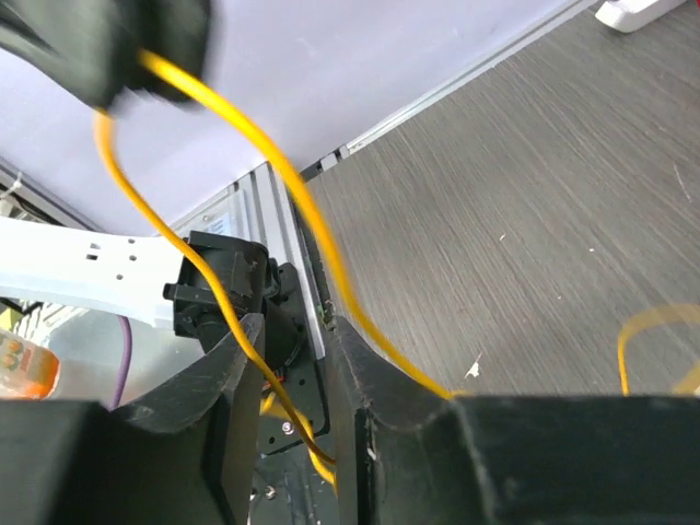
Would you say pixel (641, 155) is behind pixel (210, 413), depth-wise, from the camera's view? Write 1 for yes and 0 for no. 1
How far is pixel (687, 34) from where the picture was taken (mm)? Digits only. 443
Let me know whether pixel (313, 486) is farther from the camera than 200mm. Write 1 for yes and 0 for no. 1
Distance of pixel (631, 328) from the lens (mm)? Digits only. 332
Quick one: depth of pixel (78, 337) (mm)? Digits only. 666
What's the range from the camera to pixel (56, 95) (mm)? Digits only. 533
